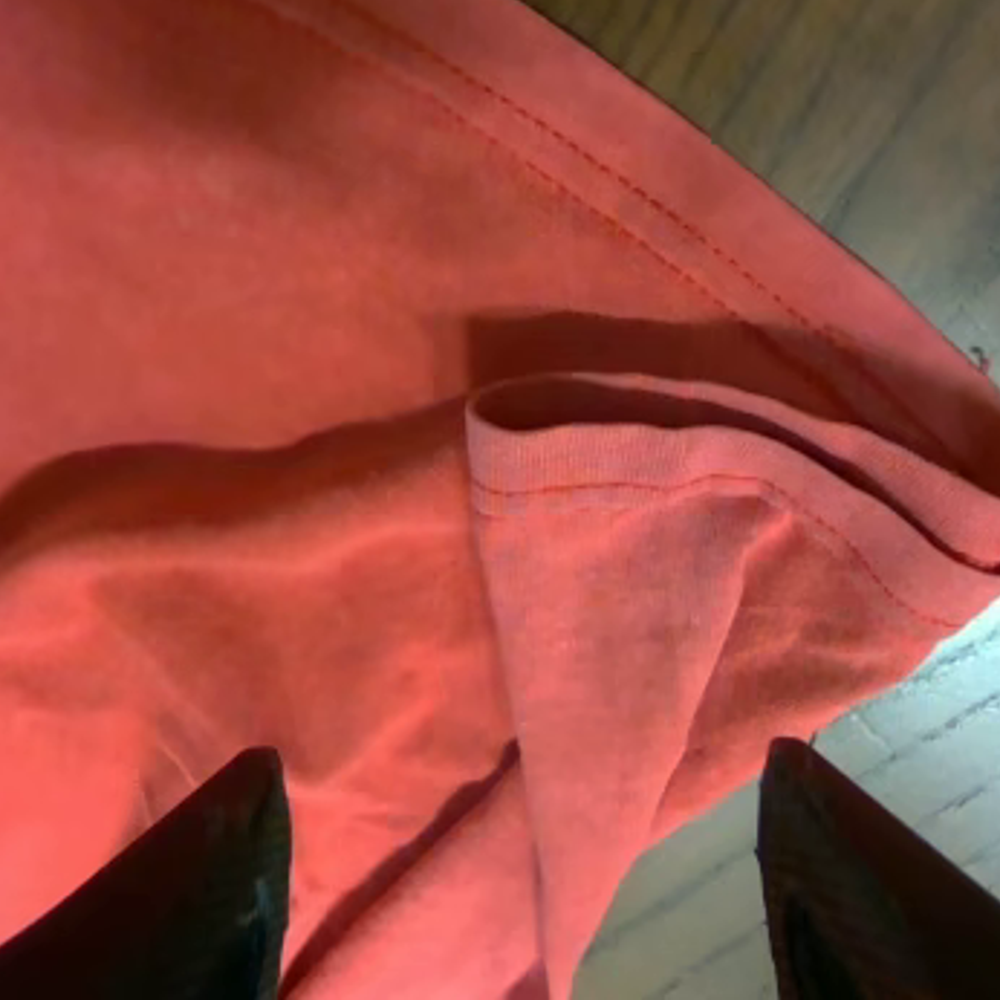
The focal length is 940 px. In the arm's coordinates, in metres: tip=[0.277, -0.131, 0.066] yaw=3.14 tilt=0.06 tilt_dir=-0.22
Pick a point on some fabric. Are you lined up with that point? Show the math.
Fabric: pixel (247, 382)
Where the gripper would land: (543, 519)
Offset right in the image ≈ -0.052 m
Offset up in the image ≈ 0.019 m
Image right, in the arm's axes = (cos(yaw), sin(yaw)) = (cos(3.14), sin(3.14)) = (-1.000, 0.002)
Image up, in the arm's axes = (-sin(yaw), cos(yaw)) = (-0.002, -1.000)
Move = offset right · image right + offset up · image up = -0.052 · (-1.000, 0.002) + 0.019 · (-0.002, -1.000) = (0.052, -0.019) m
Goal = tip + move = (0.277, -0.131) + (0.052, -0.019) = (0.329, -0.150) m
Length of the move = √(0.052² + (-0.019)²) = 0.055 m
Lined up (within 0.02 m)? 0.055 ≥ 0.02, so no
